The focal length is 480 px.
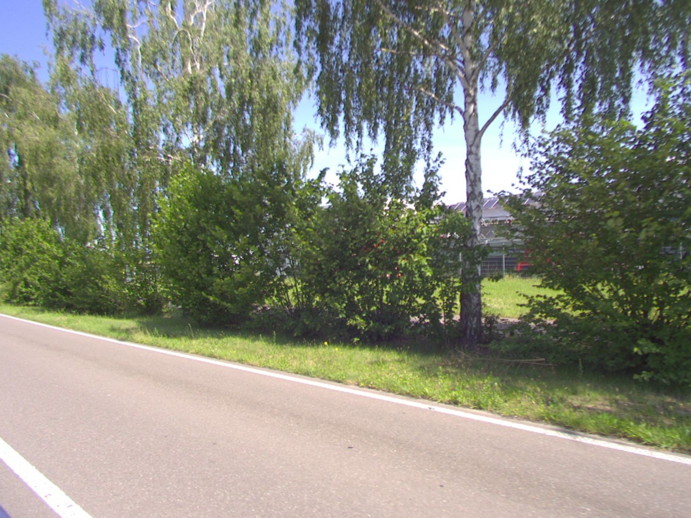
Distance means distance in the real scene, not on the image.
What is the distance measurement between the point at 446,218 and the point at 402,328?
2.30m

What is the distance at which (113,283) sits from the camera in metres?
16.6

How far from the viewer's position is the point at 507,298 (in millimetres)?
16746

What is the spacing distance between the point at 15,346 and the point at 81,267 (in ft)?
28.1

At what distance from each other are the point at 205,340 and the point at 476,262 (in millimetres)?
5834

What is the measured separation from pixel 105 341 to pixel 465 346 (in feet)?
26.7

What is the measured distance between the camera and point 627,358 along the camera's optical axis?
245 inches

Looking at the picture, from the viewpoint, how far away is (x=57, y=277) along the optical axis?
1961cm

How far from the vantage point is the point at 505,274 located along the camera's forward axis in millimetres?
8275

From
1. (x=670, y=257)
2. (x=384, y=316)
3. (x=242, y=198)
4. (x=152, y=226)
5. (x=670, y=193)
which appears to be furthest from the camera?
(x=152, y=226)

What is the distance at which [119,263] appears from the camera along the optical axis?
17.0 metres

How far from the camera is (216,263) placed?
40.3 feet

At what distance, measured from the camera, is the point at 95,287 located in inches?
753

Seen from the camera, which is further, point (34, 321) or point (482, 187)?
point (34, 321)

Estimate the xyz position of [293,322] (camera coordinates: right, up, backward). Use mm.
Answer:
(-1282, -1543, -12114)

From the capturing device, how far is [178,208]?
12.8 meters

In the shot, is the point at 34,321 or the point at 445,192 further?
the point at 34,321

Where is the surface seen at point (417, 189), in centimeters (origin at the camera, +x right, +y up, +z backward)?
(142, 134, -951)

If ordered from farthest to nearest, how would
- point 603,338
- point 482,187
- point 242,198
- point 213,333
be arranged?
point 213,333
point 242,198
point 482,187
point 603,338

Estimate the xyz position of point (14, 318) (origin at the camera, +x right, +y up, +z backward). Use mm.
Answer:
(-11900, -2098, -18151)

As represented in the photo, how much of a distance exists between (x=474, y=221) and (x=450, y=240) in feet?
2.11

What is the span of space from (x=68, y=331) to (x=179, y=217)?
14.6ft

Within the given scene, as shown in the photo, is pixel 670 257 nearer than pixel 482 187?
Yes
